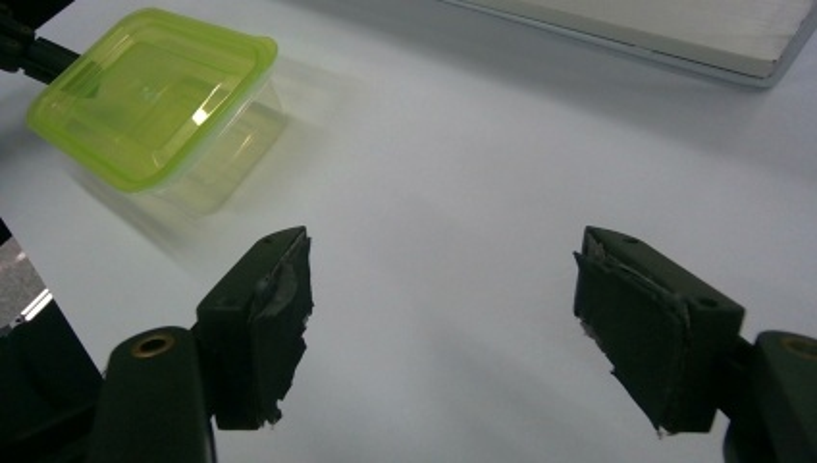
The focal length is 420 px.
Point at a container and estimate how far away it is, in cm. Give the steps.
Position in the image: (160, 110)
Endpoints: (110, 183), (221, 27)
Apparent size = √((221 − 110)² + (183 − 27)²) = 191 px
Physical size ≈ 11.2 cm
Distance from the camera = focal length × physical size / apparent size = 420 × 11.2 / 191 = 24.6 cm
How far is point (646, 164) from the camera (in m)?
0.20
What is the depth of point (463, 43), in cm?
26.5
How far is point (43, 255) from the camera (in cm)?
27.2
